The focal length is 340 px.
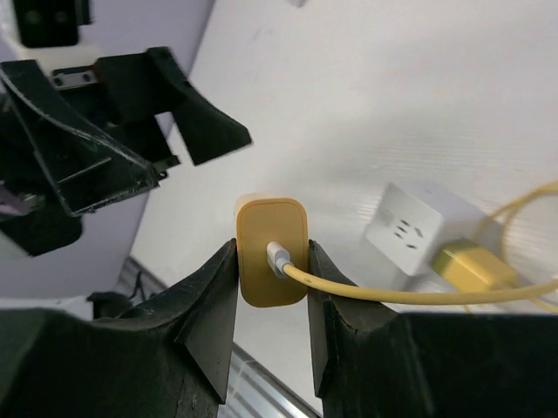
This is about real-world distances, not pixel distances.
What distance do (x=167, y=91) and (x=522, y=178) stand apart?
0.31 metres

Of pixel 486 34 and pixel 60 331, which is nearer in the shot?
pixel 60 331

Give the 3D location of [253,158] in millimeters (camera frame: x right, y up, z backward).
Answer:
(-55, 83, -575)

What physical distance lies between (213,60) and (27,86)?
25.39 inches

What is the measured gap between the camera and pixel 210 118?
0.26 metres

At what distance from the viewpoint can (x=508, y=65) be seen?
1.060 feet

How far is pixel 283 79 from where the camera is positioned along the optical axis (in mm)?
573

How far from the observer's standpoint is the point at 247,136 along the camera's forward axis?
24.3 cm

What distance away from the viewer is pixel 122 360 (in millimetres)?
50

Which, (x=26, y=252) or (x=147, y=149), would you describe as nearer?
(x=147, y=149)

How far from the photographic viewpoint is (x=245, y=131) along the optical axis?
9.55 inches

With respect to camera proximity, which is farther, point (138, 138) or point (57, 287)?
point (57, 287)

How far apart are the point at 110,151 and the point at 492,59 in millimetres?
355

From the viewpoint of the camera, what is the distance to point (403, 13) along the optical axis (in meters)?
0.43

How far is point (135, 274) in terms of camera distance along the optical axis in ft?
2.55

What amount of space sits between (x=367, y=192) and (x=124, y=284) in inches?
25.97

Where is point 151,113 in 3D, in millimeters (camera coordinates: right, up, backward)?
(-109, 76, -276)

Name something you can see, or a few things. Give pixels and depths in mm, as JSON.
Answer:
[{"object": "white socket block", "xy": [417, 225], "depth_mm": 264}]
